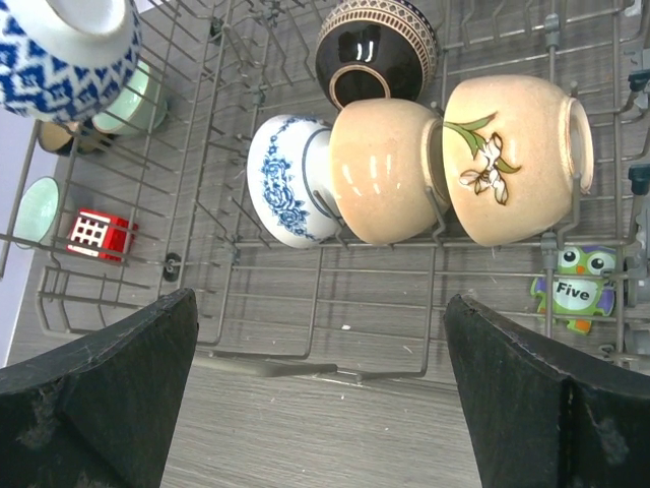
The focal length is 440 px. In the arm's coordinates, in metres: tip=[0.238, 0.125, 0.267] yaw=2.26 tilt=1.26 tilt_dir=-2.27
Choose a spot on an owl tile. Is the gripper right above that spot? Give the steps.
Owl tile: pixel (580, 290)
Spot straight below the gripper: (473, 361)
Gap right in the picture ≈ 0.084 m
Gap up in the picture ≈ 0.046 m
Picture right, in the arm's axes = (cos(yaw), sin(yaw)) = (cos(2.26), sin(2.26)) = (-0.636, 0.772)
Picture up, in the arm's axes = (-sin(yaw), cos(yaw)) = (-0.772, -0.636)
Move = gap right · picture right + gap up · picture up = 0.084 · (-0.636, 0.772) + 0.046 · (-0.772, -0.636) = (-0.089, 0.036) m
Goal = tip + move = (0.238, 0.125) + (-0.089, 0.036) = (0.149, 0.161) m
Distance to move = √((-0.089)² + 0.036²) = 0.096 m
Lined up (within 0.02 m)? 0.096 ≥ 0.02, so no
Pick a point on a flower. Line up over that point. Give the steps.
Flower: pixel (494, 153)
Spot straight below the gripper: (473, 361)
Gap right in the picture ≈ 0.051 m
Gap up in the picture ≈ 0.104 m
Picture right, in the arm's axes = (cos(yaw), sin(yaw)) = (cos(2.26), sin(2.26)) = (-0.636, 0.772)
Picture up, in the arm's axes = (-sin(yaw), cos(yaw)) = (-0.772, -0.636)
Move = gap right · picture right + gap up · picture up = 0.051 · (-0.636, 0.772) + 0.104 · (-0.772, -0.636) = (-0.113, -0.027) m
Goal = tip + move = (0.238, 0.125) + (-0.113, -0.027) = (0.125, 0.098) m
Distance to move = √((-0.113)² + (-0.027)²) = 0.116 m
Lined up already (within 0.02 m)? 0.116 ≥ 0.02, so no
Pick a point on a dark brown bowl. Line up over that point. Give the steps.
Dark brown bowl: pixel (376, 46)
Spot straight below the gripper: (473, 361)
Gap right in the picture ≈ -0.026 m
Gap up in the picture ≈ 0.237 m
Picture right, in the arm's axes = (cos(yaw), sin(yaw)) = (cos(2.26), sin(2.26)) = (-0.636, 0.772)
Picture up, in the arm's axes = (-sin(yaw), cos(yaw)) = (-0.772, -0.636)
Move = gap right · picture right + gap up · picture up = -0.026 · (-0.636, 0.772) + 0.237 · (-0.772, -0.636) = (-0.166, -0.171) m
Goal = tip + move = (0.238, 0.125) + (-0.166, -0.171) = (0.072, -0.046) m
Distance to move = √((-0.166)² + (-0.171)²) = 0.238 m
Lined up already (within 0.02 m)? 0.238 ≥ 0.02, so no
